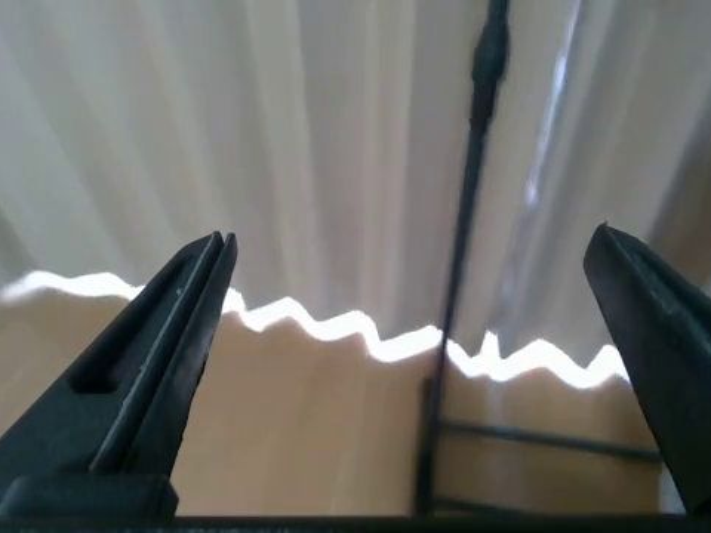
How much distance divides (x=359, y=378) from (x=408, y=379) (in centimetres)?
12.3

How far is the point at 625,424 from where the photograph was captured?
1040 mm

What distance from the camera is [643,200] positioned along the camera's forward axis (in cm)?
79.9

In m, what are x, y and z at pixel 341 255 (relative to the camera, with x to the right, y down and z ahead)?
(-0.031, -0.025, 1.096)

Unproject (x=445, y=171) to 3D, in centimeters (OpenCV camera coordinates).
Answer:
(16.3, -17.3, 87.5)

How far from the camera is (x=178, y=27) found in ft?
2.725

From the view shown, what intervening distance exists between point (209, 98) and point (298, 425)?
29.41 inches

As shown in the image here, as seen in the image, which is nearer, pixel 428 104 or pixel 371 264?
pixel 428 104

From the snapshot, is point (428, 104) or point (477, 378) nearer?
point (428, 104)

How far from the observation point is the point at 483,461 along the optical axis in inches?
40.60

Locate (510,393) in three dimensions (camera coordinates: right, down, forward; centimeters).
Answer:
(36.4, 29.8, 112.4)

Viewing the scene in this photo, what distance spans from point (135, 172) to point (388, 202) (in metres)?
0.591

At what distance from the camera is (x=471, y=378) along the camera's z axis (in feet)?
3.824

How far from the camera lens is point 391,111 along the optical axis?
2.613 ft

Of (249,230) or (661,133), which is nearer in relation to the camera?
(661,133)

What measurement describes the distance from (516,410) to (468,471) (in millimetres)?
181

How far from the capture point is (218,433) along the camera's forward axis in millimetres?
1161

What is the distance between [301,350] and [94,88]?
759 millimetres

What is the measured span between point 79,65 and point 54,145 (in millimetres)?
248

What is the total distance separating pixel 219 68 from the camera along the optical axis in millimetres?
867

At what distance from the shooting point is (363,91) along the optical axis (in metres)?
0.817
